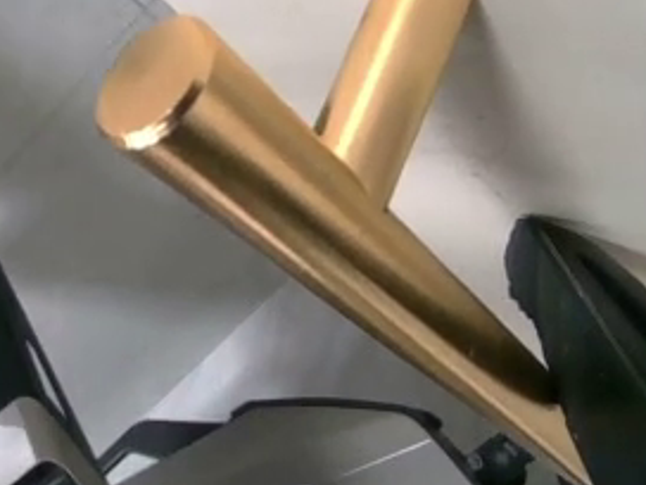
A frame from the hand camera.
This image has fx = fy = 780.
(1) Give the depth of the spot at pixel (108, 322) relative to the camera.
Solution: 856mm.
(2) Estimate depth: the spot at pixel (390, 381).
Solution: 822mm.
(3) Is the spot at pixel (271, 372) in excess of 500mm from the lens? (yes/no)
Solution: Yes.
